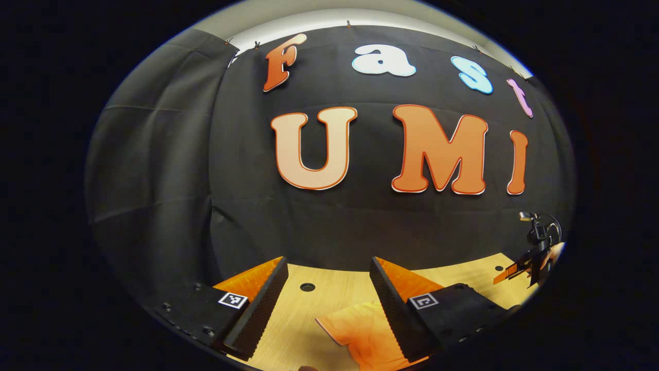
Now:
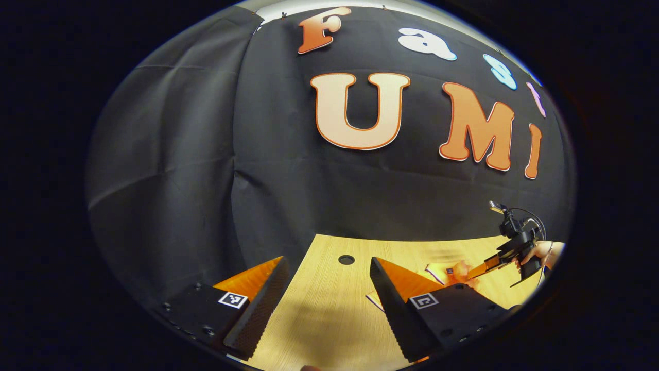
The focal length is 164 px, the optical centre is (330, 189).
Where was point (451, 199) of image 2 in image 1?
[414, 232]
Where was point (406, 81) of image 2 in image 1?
[353, 114]
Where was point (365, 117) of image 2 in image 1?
[316, 157]
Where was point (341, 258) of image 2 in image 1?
[302, 286]
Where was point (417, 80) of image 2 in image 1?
[367, 109]
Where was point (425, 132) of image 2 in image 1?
[377, 166]
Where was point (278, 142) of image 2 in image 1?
[245, 183]
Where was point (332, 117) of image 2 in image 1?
[289, 158]
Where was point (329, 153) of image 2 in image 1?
[291, 193]
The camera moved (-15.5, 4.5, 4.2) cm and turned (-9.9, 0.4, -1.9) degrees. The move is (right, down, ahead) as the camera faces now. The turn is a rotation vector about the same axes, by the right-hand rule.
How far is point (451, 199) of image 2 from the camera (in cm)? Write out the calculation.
Same point in image 1: (414, 232)
Lens distortion: too large to triangulate
Depth: about 46.6 cm
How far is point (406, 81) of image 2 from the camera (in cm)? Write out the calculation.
Same point in image 1: (353, 114)
Lens distortion: too large to triangulate
Depth: about 37.3 cm
